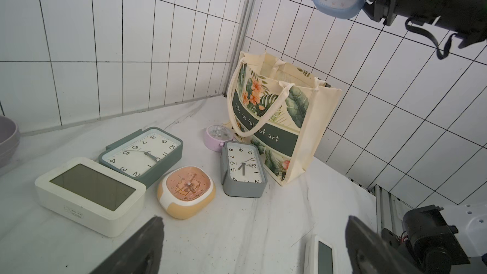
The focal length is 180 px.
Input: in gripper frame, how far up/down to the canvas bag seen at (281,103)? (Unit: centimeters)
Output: down by 7.1cm
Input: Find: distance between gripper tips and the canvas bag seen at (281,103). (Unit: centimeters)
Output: 34.9cm
